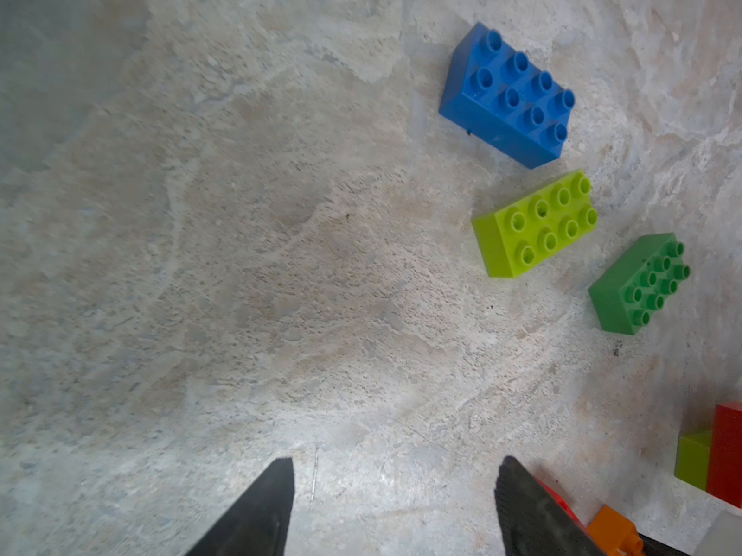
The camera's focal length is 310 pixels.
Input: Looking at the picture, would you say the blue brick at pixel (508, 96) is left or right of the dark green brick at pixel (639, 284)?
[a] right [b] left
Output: [b] left
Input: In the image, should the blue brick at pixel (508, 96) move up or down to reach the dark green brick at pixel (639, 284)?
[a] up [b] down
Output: [b] down
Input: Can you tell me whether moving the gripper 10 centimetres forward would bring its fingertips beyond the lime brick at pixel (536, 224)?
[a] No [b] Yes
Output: [b] Yes
